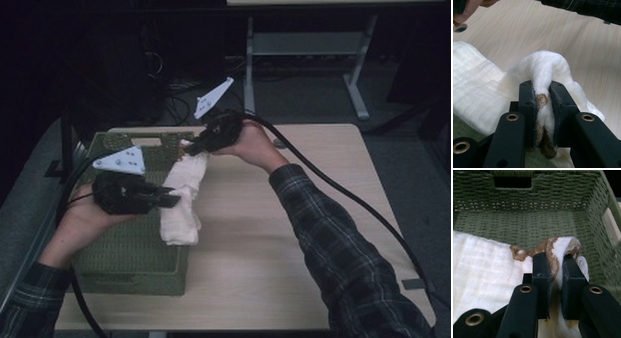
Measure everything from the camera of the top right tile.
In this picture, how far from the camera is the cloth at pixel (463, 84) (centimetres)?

13.4 centimetres

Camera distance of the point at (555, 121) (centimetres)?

8.4 centimetres

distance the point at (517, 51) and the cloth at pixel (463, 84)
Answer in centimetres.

30.7 centimetres

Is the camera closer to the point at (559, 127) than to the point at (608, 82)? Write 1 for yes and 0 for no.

1

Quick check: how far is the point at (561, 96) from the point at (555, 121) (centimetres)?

1.4 centimetres

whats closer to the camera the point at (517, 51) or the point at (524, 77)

the point at (524, 77)

